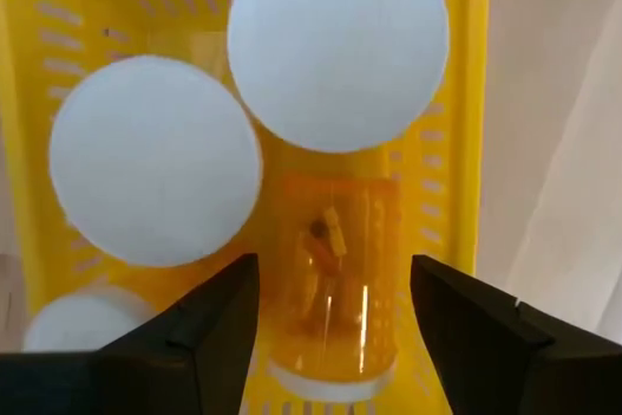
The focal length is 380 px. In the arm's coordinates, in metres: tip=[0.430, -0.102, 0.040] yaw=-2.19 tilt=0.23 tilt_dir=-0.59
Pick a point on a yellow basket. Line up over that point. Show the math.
Yellow basket: at (41, 30)
Where the gripper would land: (331, 236)
Gap right in the picture ~ -0.079 m
Gap up in the picture ~ 0.064 m
Picture right, in the arm's axes = (cos(yaw), sin(yaw)) = (cos(-2.19), sin(-2.19)) = (-0.580, -0.814)
Picture up, in the arm's axes = (-sin(yaw), cos(yaw)) = (0.814, -0.580)
Move = gap right * picture right + gap up * picture up = -0.079 * (-0.580, -0.814) + 0.064 * (0.814, -0.580) = (0.098, 0.027) m
Goal = tip + move = (0.430, -0.102) + (0.098, 0.027) = (0.528, -0.075) m
Length of the move = sqrt(0.098**2 + 0.027**2) = 0.102 m
Lined up to begin with (within 0.02 m)? 0.102 >= 0.02, so no
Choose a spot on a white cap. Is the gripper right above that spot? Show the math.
White cap: at (157, 150)
Where the gripper would land: (331, 236)
Gap right in the picture ~ -0.040 m
Gap up in the picture ~ 0.033 m
Picture right, in the arm's axes = (cos(yaw), sin(yaw)) = (cos(-2.19), sin(-2.19)) = (-0.580, -0.814)
Picture up, in the arm's axes = (-sin(yaw), cos(yaw)) = (0.814, -0.580)
Move = gap right * picture right + gap up * picture up = -0.040 * (-0.580, -0.814) + 0.033 * (0.814, -0.580) = (0.050, 0.013) m
Goal = tip + move = (0.430, -0.102) + (0.050, 0.013) = (0.480, -0.089) m
Length of the move = sqrt(0.050**2 + 0.013**2) = 0.052 m
Lined up (within 0.02 m)? 0.052 >= 0.02, so no
